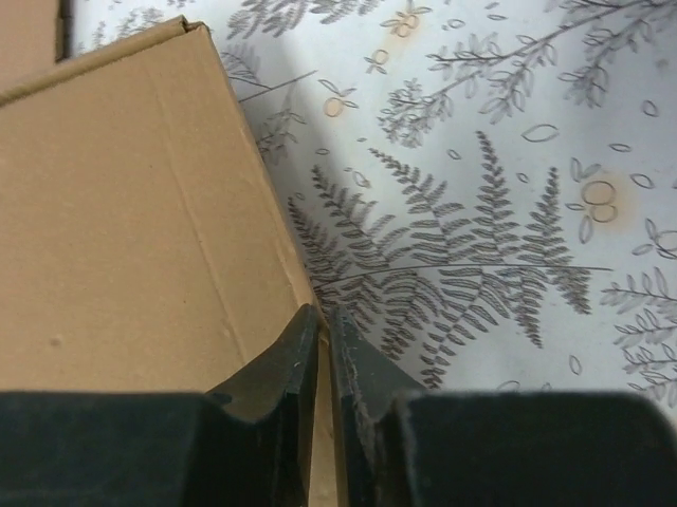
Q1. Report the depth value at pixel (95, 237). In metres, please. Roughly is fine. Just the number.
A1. 0.16

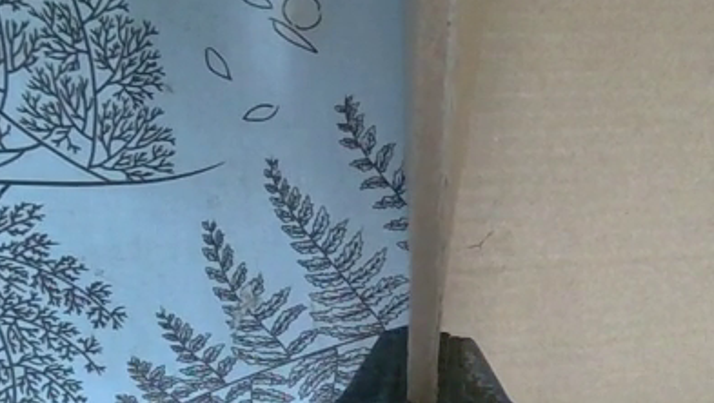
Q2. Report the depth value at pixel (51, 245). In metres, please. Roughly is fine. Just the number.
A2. 0.16

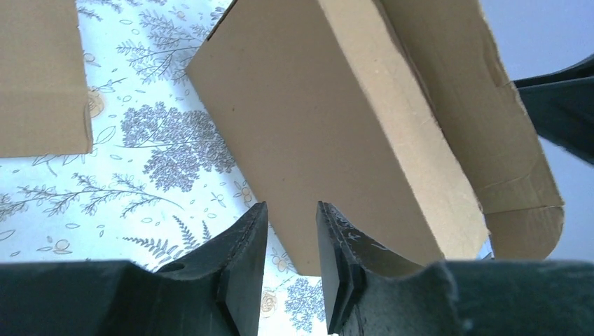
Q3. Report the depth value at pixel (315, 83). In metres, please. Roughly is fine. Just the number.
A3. 0.21

